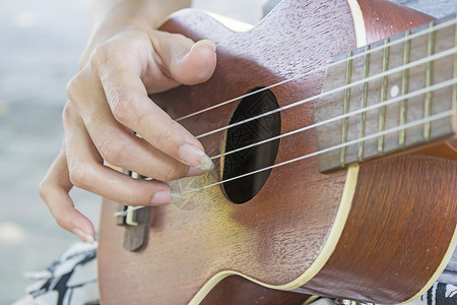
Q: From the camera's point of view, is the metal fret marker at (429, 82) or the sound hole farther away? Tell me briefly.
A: The sound hole is farther.
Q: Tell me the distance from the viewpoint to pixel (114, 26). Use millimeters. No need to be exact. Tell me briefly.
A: The camera is 484 millimetres from pixel (114, 26).
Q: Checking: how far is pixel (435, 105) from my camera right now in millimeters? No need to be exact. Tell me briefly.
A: Roughly 292 millimetres.
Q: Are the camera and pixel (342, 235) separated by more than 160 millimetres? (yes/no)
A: yes
